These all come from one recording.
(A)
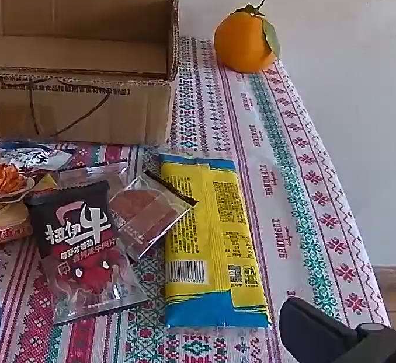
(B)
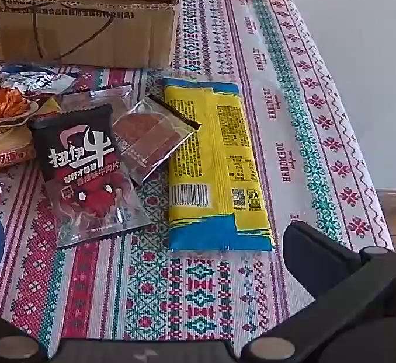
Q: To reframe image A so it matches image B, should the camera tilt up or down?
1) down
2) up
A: 1
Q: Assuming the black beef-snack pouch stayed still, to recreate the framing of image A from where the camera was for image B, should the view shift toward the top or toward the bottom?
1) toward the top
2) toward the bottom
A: 1
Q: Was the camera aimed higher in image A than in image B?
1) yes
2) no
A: 1
